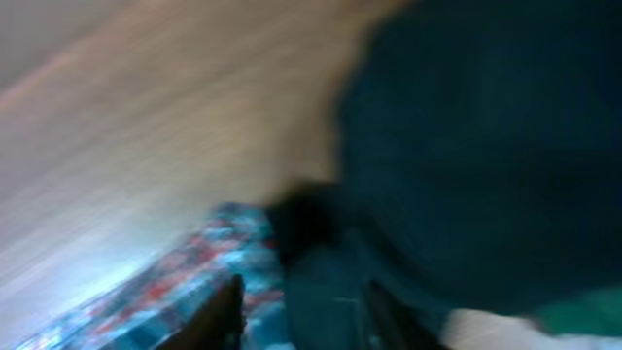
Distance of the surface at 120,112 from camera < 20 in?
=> yes
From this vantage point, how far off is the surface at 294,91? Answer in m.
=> about 0.248 m
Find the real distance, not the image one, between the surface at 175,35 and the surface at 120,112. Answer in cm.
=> about 8.1 cm
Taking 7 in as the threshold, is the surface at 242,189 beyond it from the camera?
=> yes
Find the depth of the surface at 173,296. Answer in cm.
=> about 24.4 cm
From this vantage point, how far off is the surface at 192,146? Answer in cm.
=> about 25.5 cm
